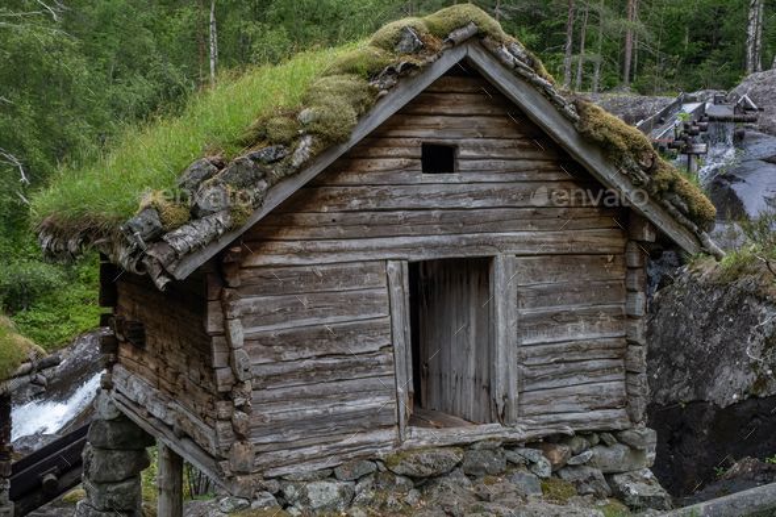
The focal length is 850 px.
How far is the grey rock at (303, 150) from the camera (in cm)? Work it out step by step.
Endpoints: (311, 135), (294, 168)
True span ≈ 26.4 cm
Span in the image = sqrt((311 - 294)^2 + (168 - 135)^2) = 37 px
Depth = focal length * true span / span in the image = 850 * 26.4 / 37 = 606.5 cm
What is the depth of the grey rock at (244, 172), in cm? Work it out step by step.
Endpoints: (218, 174), (265, 174)
True span ≈ 31.9 cm
Span in the image = 265 - 218 = 47 px
Depth = focal length * true span / span in the image = 850 * 31.9 / 47 = 576.9 cm
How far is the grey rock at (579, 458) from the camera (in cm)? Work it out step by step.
Endpoints: (566, 464), (595, 454)
True span ≈ 27.5 cm
Span in the image = sqrt((595 - 566)^2 + (464 - 454)^2) = 31 px
Depth = focal length * true span / span in the image = 850 * 27.5 / 31 = 754.0 cm
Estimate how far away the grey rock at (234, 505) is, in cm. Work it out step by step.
Endpoints: (218, 506), (250, 503)
True span ≈ 24.0 cm
Span in the image = sqrt((250 - 218)^2 + (506 - 503)^2) = 32 px
Depth = focal length * true span / span in the image = 850 * 24.0 / 32 = 637.5 cm
